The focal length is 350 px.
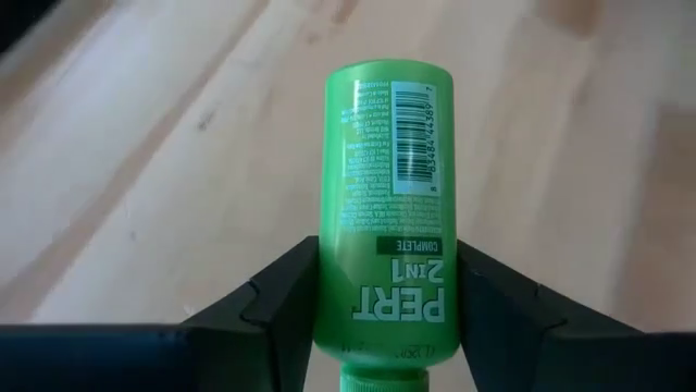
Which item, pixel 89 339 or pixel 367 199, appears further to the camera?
pixel 367 199

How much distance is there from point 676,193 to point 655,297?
0.057 metres

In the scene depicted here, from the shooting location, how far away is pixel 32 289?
143 mm

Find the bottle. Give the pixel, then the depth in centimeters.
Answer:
(388, 196), 8.6 centimeters

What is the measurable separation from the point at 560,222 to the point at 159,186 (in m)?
0.189

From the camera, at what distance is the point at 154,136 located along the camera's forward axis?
16.6cm

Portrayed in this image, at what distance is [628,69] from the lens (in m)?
0.198

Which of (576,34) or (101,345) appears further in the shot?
(576,34)

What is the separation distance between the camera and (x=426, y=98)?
9.3cm

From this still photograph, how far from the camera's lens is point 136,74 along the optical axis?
0.575 ft

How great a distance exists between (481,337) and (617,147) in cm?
16.1

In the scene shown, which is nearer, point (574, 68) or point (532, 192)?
point (532, 192)

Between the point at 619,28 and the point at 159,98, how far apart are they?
0.854ft

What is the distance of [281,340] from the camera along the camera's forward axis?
66 millimetres

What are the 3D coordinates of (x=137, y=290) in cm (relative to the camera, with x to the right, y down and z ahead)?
(-8.9, 3.8, 14.6)

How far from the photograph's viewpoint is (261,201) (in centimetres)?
16.1

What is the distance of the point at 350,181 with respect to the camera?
0.090 metres

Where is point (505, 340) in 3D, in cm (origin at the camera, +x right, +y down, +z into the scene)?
(3.1, 2.8, 7.1)
